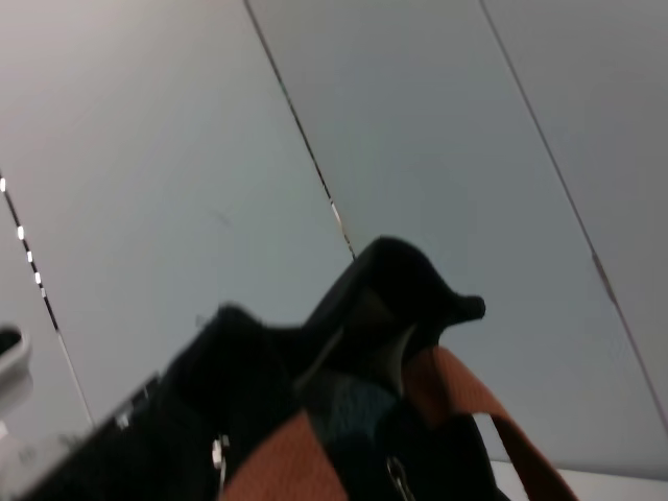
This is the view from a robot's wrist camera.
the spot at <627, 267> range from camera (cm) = 52.5
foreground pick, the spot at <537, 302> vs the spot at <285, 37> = spot at <537, 302>
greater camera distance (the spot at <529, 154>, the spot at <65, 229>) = spot at <65, 229>
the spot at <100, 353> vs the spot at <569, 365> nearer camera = spot at <569, 365>
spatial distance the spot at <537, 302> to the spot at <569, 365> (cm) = 7.2
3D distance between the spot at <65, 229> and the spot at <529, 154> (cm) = 55.3
